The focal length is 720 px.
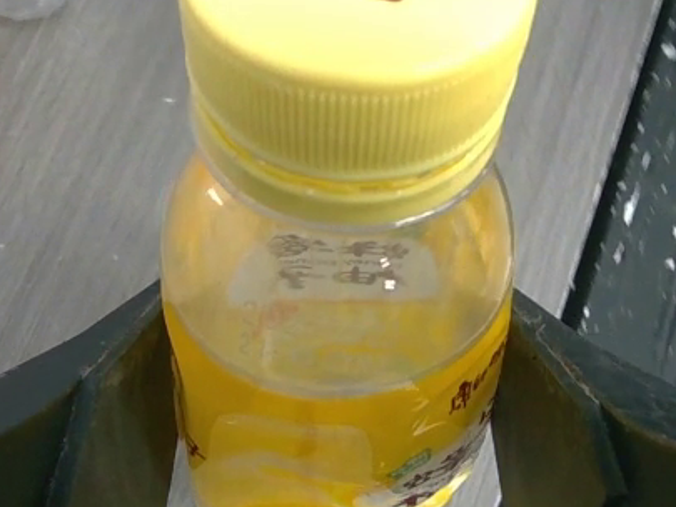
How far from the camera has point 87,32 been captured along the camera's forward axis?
0.335 meters

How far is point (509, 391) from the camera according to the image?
0.120m

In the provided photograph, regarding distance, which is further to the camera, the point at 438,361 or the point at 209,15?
the point at 438,361

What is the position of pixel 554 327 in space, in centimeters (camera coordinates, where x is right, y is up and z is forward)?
(3.4, -1.2, 11.4)

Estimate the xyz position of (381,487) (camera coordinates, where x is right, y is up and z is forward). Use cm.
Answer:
(0.7, -3.8, 11.9)

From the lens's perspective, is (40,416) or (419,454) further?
(419,454)

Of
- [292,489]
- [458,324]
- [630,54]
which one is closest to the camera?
[458,324]

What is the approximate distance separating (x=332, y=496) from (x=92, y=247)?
23.4 cm

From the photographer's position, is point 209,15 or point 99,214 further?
point 99,214

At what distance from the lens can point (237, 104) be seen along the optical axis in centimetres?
6.0

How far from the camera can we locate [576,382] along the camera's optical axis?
3.57 inches

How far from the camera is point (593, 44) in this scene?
14.87 inches

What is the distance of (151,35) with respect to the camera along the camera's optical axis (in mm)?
340

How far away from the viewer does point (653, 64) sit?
38.2 cm

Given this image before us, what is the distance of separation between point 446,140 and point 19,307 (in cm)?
29.5

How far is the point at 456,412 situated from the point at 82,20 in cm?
29.5

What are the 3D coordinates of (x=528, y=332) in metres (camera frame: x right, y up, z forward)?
(0.029, -0.012, 0.112)

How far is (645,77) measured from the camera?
1.261 feet

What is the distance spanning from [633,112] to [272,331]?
0.347 meters

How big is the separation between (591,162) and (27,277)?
277 millimetres

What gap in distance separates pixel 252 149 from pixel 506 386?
0.075 metres

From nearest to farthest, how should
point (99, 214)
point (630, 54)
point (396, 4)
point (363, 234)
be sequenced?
1. point (396, 4)
2. point (363, 234)
3. point (99, 214)
4. point (630, 54)

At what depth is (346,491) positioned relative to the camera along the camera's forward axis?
0.119 metres
